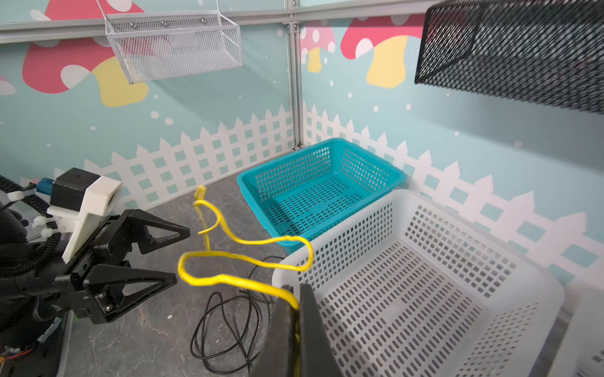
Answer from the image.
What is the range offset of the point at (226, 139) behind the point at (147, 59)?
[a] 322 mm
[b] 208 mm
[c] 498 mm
a
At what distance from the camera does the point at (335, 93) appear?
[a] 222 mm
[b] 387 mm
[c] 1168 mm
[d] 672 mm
d
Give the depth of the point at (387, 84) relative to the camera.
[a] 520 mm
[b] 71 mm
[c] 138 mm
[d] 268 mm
a
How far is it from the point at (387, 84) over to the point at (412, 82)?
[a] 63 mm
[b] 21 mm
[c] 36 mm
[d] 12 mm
a
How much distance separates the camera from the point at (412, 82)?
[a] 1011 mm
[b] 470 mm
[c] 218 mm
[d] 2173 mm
b
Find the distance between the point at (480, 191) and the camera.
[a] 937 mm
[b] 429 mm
b
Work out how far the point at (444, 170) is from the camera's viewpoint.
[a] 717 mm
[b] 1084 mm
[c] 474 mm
c
